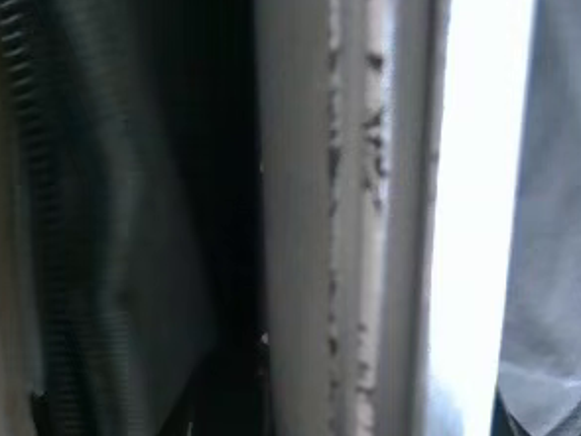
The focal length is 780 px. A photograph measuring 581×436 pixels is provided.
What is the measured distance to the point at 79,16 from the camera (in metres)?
0.067

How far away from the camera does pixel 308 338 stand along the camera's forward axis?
0.192 feet

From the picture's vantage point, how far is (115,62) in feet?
0.225

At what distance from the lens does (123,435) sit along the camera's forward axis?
8.6 centimetres

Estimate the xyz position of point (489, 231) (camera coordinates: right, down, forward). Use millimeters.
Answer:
(13, 1, 54)

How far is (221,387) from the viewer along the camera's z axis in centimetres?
7.1

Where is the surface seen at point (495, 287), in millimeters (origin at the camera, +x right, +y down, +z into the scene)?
(14, 5, 54)

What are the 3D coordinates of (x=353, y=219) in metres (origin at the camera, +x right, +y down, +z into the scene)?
(0.004, 0.000, 0.054)

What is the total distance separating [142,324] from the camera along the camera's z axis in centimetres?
7.9

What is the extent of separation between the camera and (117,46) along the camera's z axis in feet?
0.224

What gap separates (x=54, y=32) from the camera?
0.223ft

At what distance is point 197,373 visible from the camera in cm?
7.2
